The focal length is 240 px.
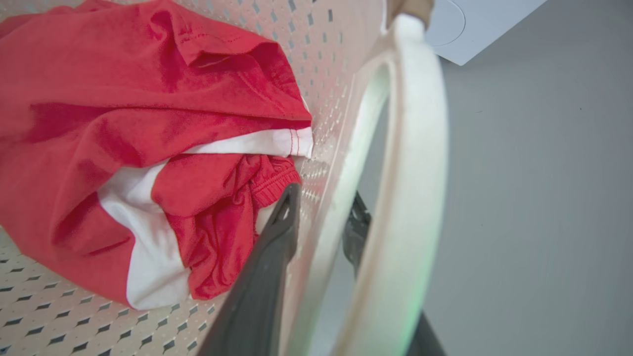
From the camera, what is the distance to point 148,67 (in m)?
0.173

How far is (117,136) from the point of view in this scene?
0.539ft

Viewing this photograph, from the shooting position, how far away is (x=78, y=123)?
163mm

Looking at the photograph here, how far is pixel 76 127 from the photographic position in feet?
0.534

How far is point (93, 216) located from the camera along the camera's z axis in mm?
161

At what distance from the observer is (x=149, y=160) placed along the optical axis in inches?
6.73

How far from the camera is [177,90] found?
18.0 centimetres

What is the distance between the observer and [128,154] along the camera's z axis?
0.169 m

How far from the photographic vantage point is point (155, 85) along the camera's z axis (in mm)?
175
